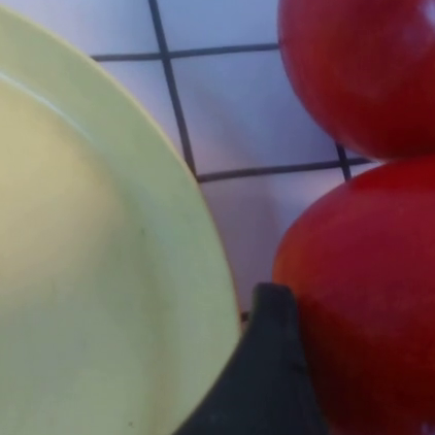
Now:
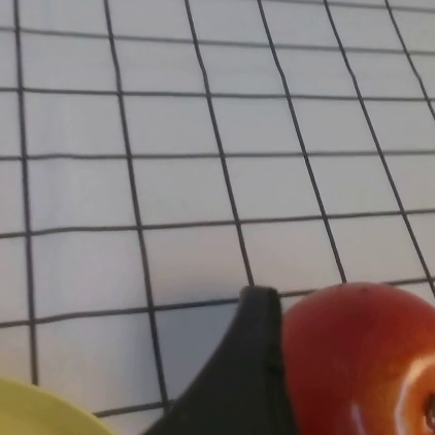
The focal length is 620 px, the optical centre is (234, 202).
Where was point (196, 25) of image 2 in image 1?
out of view
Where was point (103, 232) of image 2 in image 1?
out of view
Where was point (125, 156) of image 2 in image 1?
out of view
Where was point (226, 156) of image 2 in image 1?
out of view
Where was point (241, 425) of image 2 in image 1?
on the gripper
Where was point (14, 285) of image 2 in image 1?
out of view
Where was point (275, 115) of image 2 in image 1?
out of view
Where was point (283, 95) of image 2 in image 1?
out of view
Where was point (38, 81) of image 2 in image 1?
out of view
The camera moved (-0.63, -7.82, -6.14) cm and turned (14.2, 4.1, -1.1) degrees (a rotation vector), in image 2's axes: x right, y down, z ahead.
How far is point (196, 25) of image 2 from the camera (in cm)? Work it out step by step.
Same point in image 1: out of view, so can't triangulate
Depth by eye: about 37.2 cm
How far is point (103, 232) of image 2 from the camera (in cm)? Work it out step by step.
Same point in image 1: out of view, so can't triangulate
Depth by eye: about 28.5 cm
